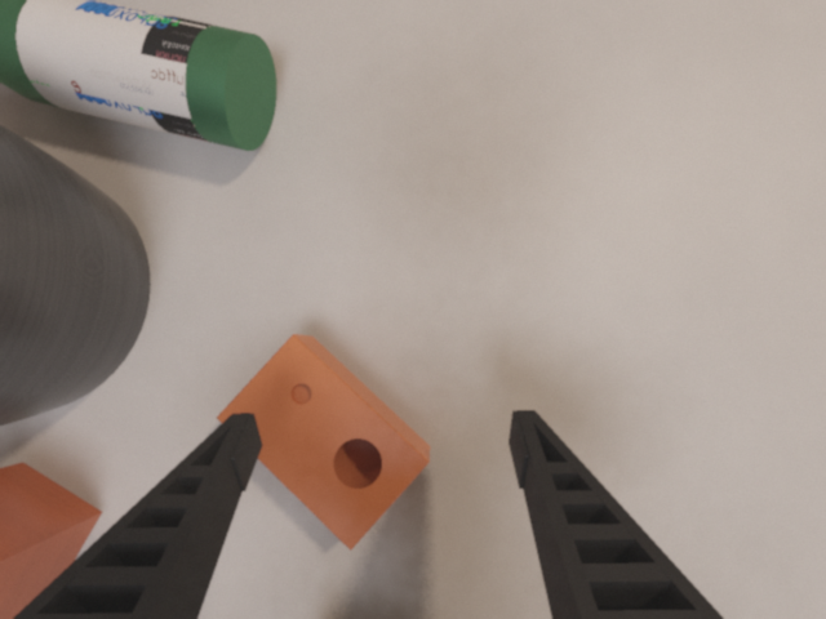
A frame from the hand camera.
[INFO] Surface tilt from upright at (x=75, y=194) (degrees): 4
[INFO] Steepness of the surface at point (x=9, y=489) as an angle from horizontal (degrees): 90
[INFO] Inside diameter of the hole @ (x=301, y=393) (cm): 0.8
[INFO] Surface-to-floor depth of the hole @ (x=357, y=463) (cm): 2.4
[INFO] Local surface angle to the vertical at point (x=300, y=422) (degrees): 90
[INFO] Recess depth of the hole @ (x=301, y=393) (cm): 0.3
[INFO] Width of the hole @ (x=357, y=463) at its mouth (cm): 1.7
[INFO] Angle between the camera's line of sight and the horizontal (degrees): 84
